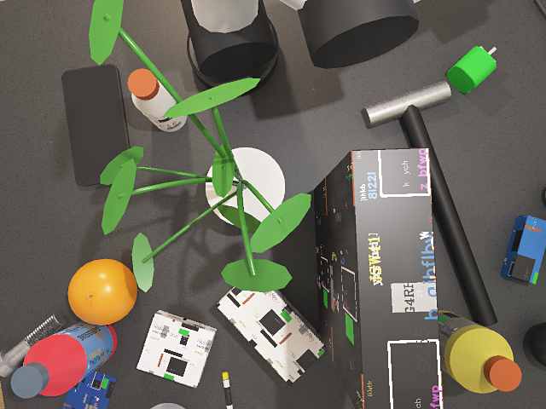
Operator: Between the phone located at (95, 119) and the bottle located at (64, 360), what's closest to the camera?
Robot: bottle
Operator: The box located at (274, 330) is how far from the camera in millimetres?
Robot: 536
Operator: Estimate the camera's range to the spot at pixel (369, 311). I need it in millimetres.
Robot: 311
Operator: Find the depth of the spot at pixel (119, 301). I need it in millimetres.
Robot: 538
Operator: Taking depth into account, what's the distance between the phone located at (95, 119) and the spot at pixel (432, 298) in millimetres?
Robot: 483
